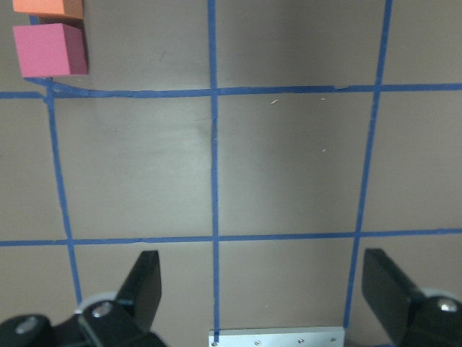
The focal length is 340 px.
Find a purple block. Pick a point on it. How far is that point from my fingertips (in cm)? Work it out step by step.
Where the fingertips would meet: pixel (261, 254), depth ≈ 15.9 cm
Purple block: pixel (50, 50), depth ≈ 40.8 cm
Forward = object depth − fingertip depth = 40.8 − 15.9 = 24.9 cm
Right of the fingertips ≈ -23.7 cm
Down from the fingertips ≈ -18.7 cm
Distance = √(forward² + right² + down²) = √(24.9² + (-23.7)² + (-18.7)²) = 39.1 cm
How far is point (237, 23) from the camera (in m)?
0.457
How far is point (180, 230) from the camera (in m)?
0.555
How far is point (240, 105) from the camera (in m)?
0.493
